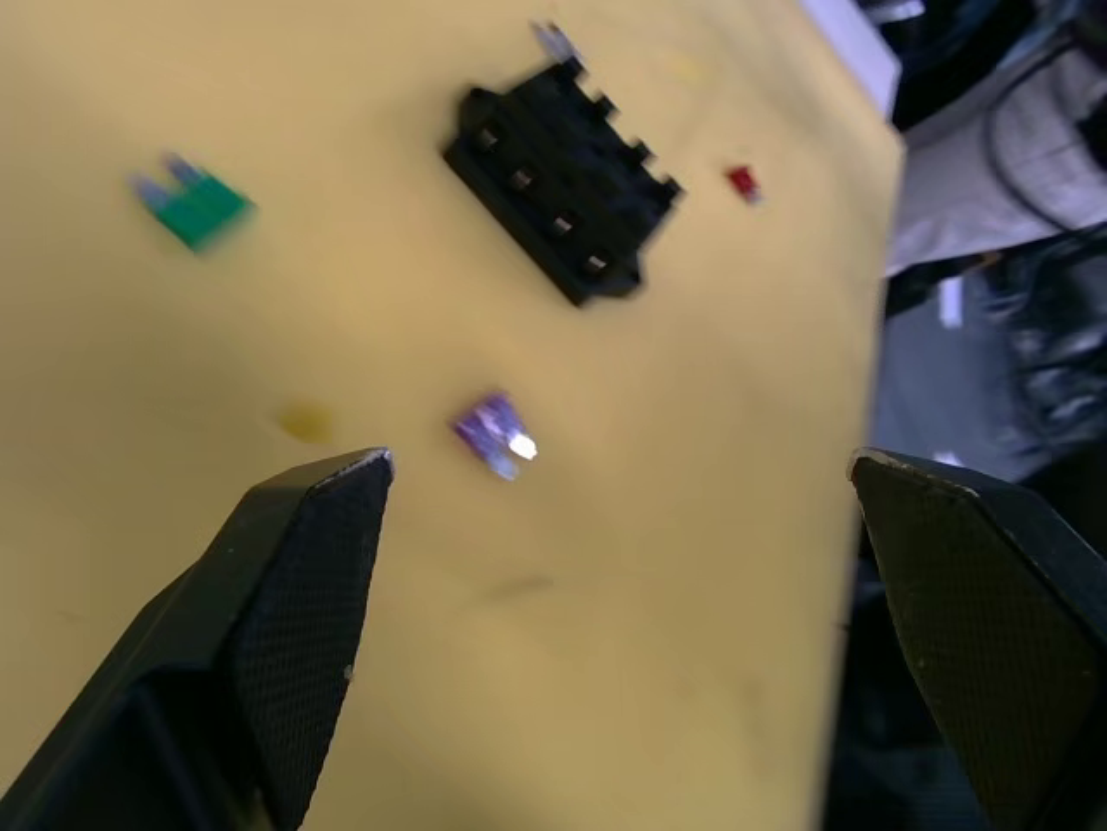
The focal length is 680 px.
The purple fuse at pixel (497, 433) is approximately two centimetres in width.
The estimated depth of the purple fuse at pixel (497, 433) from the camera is eighteen centimetres.
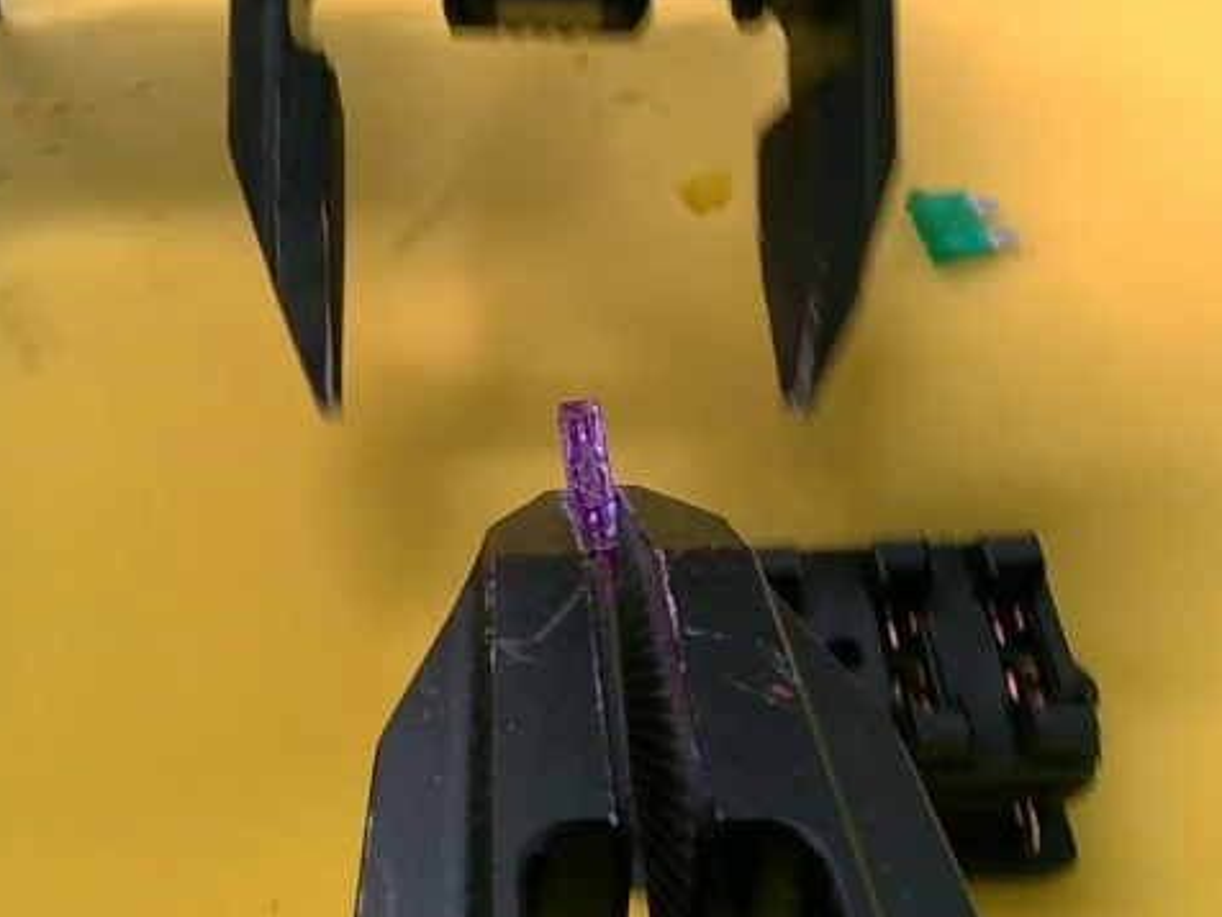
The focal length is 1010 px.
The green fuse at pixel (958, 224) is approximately two centimetres in width.
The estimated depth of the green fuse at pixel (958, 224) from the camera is twenty centimetres.
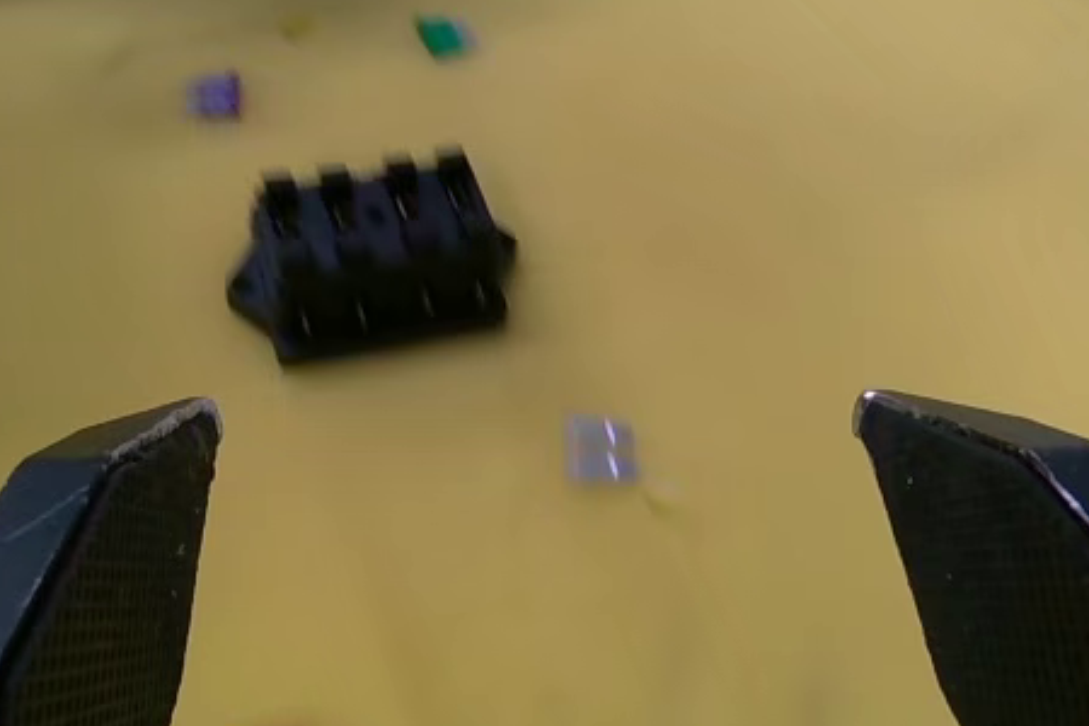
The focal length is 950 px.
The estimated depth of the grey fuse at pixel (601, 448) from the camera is twenty-three centimetres.
